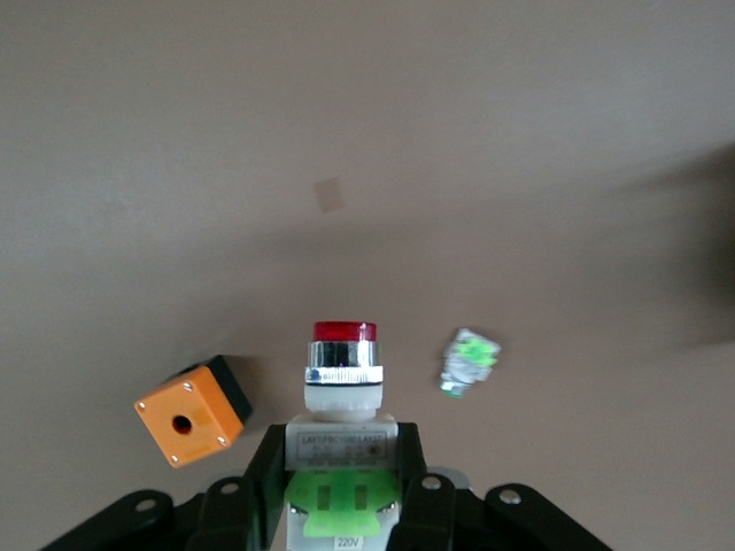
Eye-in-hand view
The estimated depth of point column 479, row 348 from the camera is 16.3 inches.
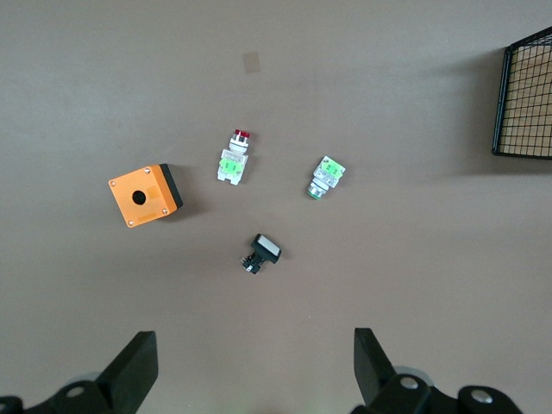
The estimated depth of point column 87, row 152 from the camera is 21.6 inches.
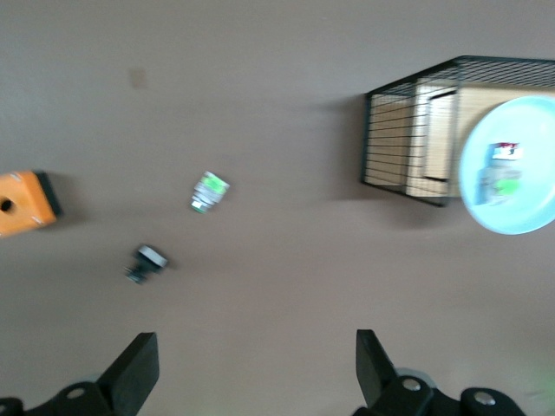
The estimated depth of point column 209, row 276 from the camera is 23.7 inches.
